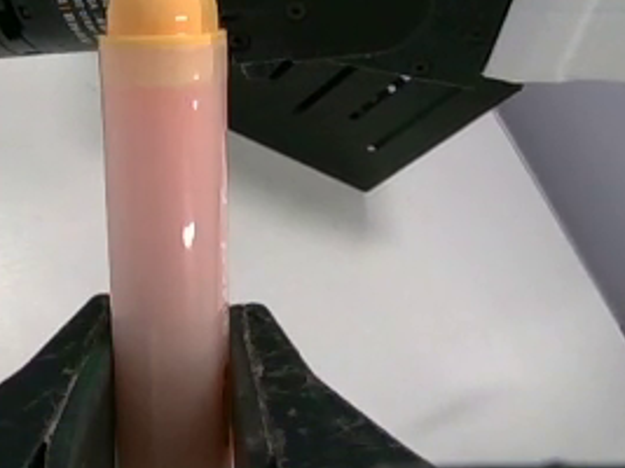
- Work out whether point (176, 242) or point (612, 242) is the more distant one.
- Point (612, 242).
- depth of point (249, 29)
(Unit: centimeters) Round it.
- 23 centimeters.
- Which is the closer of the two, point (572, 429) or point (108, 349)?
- Point (108, 349).
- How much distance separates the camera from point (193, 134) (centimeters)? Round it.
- 11 centimeters.
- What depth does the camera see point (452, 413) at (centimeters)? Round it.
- 57 centimeters.
